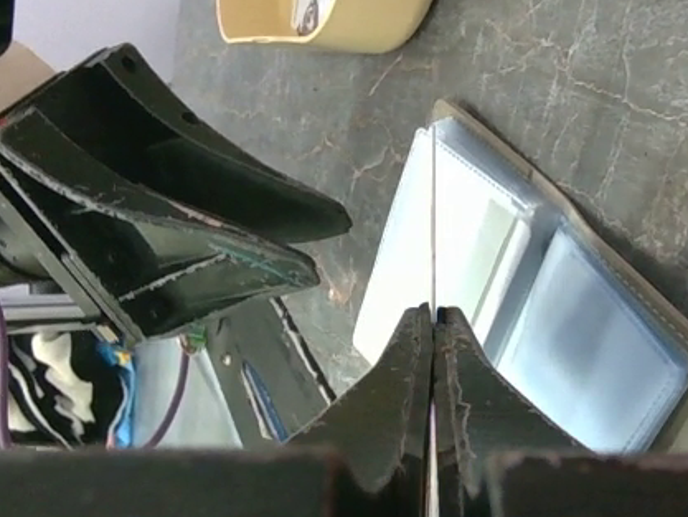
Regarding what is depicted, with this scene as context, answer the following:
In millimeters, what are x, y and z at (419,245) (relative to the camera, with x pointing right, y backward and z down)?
(27, -247, -5)

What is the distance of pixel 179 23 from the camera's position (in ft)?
2.406

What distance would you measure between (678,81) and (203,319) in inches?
8.05

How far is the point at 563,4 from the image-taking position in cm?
20.6

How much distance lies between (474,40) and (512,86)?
3.1cm

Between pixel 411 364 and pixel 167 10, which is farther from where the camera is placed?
pixel 167 10

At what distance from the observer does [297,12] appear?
0.380m

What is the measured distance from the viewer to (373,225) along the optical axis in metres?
0.326

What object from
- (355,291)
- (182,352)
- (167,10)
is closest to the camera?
(355,291)

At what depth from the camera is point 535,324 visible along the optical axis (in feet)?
0.669

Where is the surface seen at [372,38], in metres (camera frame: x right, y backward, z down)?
(0.012, -0.277, -0.086)

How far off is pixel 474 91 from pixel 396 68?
0.205 feet

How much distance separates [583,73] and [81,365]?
87.1cm

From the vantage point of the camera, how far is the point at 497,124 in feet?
0.783

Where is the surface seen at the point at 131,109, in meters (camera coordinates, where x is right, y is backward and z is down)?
(-0.085, -0.303, -0.061)

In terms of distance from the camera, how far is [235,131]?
0.539 meters

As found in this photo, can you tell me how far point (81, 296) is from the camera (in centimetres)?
30.0

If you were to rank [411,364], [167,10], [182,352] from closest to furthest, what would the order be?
[411,364]
[182,352]
[167,10]

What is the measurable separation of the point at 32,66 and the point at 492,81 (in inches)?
7.23

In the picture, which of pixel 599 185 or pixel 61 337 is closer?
pixel 599 185

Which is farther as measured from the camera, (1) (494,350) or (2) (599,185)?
(1) (494,350)

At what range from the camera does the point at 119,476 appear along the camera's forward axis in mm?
35

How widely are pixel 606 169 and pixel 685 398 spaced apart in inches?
2.67
